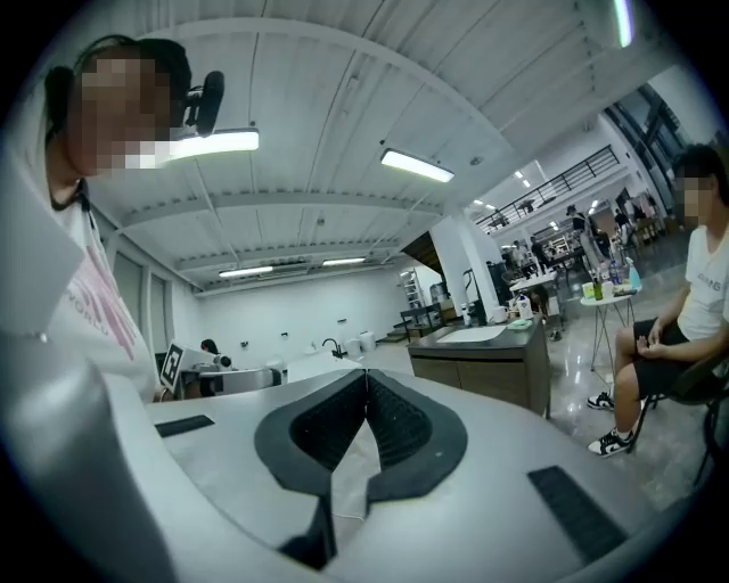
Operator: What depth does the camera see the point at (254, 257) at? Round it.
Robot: 3.3 m
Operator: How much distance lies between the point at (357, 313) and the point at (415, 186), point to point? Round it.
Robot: 4.1 m
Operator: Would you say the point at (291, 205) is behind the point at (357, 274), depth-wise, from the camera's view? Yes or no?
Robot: no
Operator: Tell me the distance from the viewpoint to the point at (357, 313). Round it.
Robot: 5.5 m
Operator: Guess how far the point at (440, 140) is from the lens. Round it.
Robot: 1.7 m
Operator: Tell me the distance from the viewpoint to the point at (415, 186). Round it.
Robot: 2.7 m
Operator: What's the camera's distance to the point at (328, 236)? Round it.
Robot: 3.7 m
